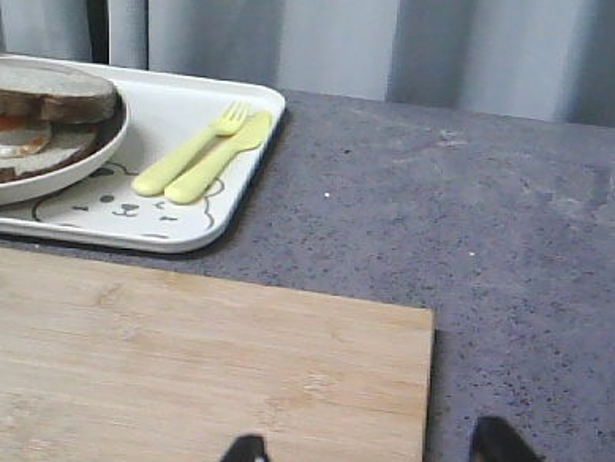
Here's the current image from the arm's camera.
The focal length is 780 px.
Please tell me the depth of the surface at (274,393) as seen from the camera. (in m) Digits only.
0.360
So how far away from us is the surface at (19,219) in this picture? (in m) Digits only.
0.502
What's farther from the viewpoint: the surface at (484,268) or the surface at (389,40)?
surface at (389,40)
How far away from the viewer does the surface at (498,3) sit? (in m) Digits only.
0.690
